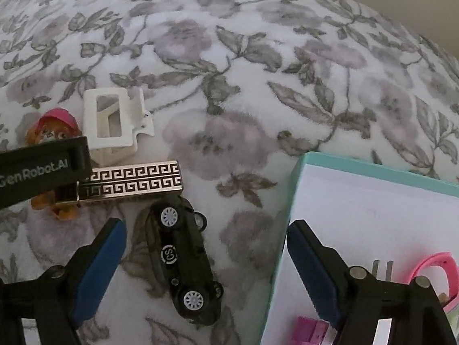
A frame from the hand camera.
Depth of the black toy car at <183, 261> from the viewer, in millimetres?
Roughly 114 mm.
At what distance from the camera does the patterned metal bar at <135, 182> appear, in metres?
0.145 m or so.
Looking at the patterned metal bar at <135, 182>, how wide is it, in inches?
My estimate is 0.8 in.
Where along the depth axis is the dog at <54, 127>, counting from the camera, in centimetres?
15.5 cm from the camera.
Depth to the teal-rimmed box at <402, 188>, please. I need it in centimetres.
It's roughly 13.8 cm from the lens.
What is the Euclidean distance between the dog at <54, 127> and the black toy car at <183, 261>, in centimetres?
Roughly 12.7 cm in a straight line.
